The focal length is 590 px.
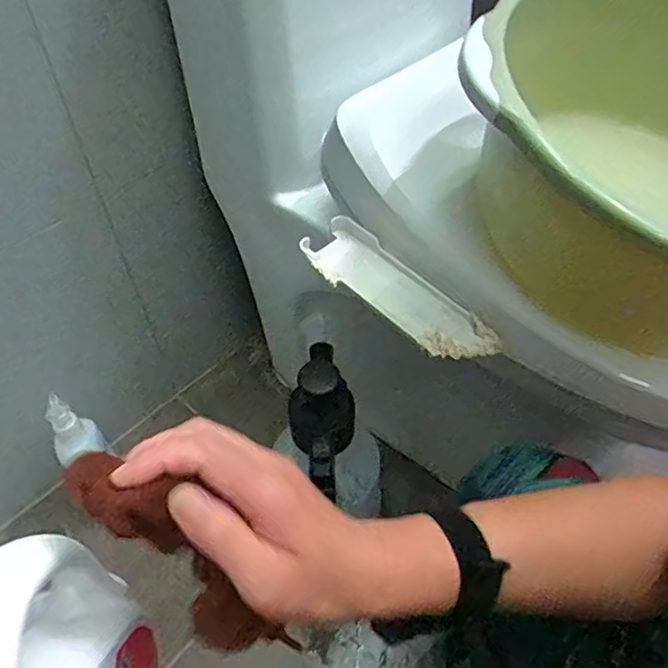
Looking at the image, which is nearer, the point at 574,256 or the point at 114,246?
the point at 574,256

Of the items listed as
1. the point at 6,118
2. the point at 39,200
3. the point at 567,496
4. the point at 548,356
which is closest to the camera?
the point at 567,496

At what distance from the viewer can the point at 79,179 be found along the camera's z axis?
2.154ft

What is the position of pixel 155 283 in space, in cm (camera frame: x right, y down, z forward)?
(-24.6, -6.9, 80.5)

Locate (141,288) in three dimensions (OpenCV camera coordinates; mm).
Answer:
(-262, -63, 798)

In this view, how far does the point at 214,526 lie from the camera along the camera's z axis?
0.272m

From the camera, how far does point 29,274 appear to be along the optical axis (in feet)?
2.229

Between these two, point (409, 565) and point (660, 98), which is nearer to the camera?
point (409, 565)

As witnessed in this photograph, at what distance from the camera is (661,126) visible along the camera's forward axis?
49.4 cm

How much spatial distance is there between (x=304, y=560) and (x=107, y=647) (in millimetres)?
148

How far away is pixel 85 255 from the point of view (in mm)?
717

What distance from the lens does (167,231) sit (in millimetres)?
768

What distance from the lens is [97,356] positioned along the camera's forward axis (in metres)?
0.797

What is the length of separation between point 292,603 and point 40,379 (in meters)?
0.604

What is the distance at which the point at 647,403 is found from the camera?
0.460 metres

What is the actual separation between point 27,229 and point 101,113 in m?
0.151

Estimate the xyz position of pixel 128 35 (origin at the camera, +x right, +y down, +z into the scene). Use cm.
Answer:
(-21.5, -31.2, 61.3)

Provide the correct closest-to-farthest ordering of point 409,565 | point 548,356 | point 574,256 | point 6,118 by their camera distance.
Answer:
point 409,565 → point 574,256 → point 548,356 → point 6,118

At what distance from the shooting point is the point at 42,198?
636 millimetres

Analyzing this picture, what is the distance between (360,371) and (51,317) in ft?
1.287

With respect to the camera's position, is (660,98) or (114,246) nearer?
(660,98)

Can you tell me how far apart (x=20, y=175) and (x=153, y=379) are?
1.138ft

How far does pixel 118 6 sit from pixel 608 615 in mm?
678
